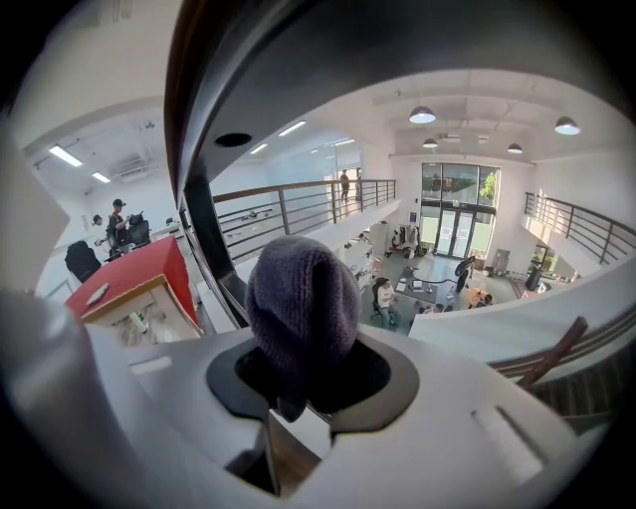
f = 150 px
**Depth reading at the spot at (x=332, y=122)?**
Its depth is about 1.97m.

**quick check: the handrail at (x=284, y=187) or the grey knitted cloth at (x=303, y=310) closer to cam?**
The grey knitted cloth, by the look of it.

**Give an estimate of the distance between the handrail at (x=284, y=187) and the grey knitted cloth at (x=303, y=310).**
Somewhere around 1.77m.

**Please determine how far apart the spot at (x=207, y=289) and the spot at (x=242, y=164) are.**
Just about 5.70m.

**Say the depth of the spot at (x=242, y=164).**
It's roughly 4.90m from the lens.

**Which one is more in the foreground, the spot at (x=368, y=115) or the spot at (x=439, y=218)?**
The closer one is the spot at (x=368, y=115).

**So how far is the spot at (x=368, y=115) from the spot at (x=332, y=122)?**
Looks like 1.63m.

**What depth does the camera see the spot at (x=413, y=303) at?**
The depth is 2.88m.

